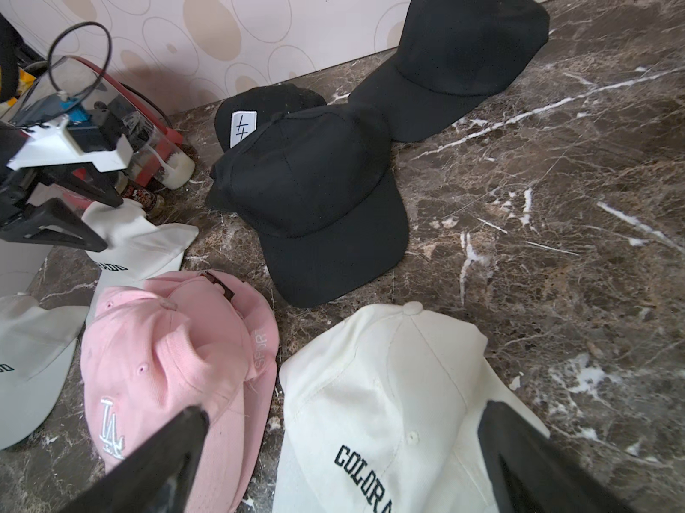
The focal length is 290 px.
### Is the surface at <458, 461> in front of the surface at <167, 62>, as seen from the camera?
yes

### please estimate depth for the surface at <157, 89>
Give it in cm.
66.3

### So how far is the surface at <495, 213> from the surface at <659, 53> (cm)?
23.0

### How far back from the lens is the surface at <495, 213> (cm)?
28.2

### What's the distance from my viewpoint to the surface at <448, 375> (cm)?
17.5

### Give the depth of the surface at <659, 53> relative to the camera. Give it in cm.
28.7

